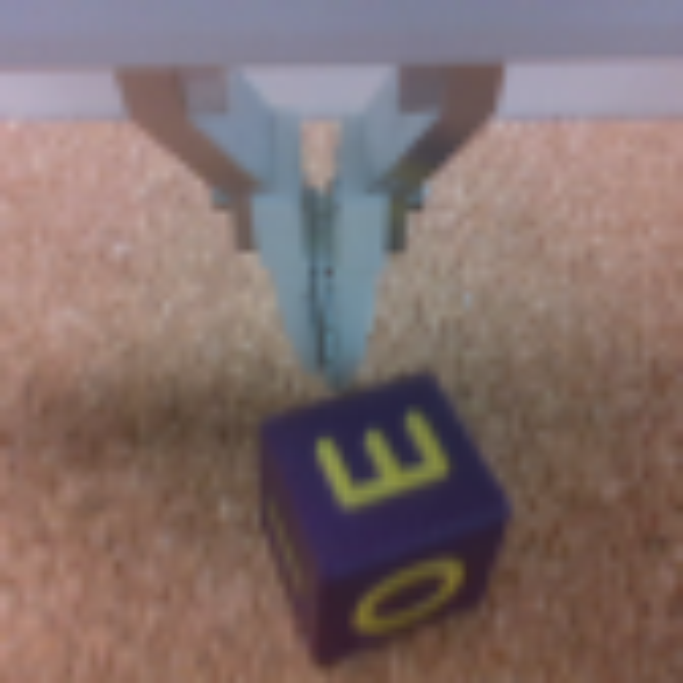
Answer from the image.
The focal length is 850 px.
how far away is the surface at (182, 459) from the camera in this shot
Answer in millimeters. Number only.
191
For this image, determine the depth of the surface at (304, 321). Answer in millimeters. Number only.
182
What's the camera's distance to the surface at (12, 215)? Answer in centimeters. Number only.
24.5
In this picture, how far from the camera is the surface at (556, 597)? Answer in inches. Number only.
6.8
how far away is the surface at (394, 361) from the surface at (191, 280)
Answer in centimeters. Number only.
6.0
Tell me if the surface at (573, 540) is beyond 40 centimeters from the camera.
no
